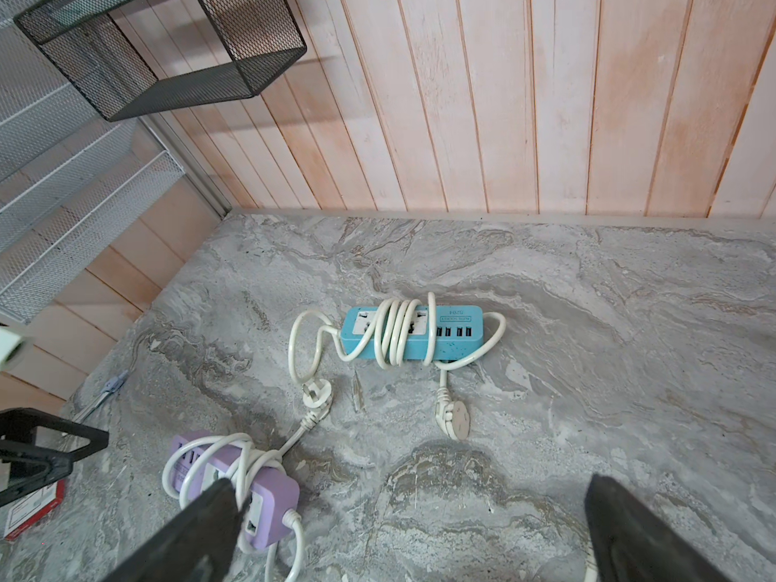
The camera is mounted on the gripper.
If the gripper needs to reach the purple power strip at (274,489), does it go left or right from the camera's viewpoint? left
Packing a shelf left to right in the order shown in the photo, does the purple power strip at (274,489) go in after or before the blue power strip at (461,326)? before
